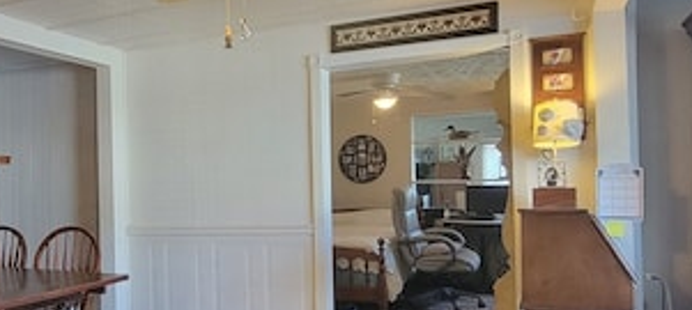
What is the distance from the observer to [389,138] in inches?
329

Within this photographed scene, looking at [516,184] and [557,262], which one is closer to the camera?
[557,262]

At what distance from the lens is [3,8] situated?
129 inches

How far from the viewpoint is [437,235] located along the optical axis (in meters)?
6.34

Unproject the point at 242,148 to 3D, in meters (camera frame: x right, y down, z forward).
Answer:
(-0.72, -0.05, 4.19)

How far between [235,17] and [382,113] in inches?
188

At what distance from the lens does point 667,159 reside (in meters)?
3.64

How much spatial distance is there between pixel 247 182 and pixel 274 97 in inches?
23.7

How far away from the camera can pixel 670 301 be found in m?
3.52

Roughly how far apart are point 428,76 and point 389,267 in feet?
7.13

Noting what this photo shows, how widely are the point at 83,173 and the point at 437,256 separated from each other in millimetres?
3225

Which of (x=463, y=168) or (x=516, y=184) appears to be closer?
(x=516, y=184)

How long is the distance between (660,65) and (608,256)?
1276mm

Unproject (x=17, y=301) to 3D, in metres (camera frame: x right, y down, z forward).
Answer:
(-1.37, 0.62, 2.38)

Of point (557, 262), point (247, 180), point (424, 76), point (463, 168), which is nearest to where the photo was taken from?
point (557, 262)

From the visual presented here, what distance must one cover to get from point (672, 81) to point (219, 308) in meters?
2.96

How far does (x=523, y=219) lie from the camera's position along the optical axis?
3.01m

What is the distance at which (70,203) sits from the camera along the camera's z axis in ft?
15.1

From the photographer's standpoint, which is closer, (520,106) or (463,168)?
(520,106)

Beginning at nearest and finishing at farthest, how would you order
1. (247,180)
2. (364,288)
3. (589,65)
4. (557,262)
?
(557,262) < (589,65) < (247,180) < (364,288)

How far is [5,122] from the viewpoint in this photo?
4753 mm

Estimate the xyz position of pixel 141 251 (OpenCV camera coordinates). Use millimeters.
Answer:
(-1527, 720, 4412)

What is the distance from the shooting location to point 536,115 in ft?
11.2
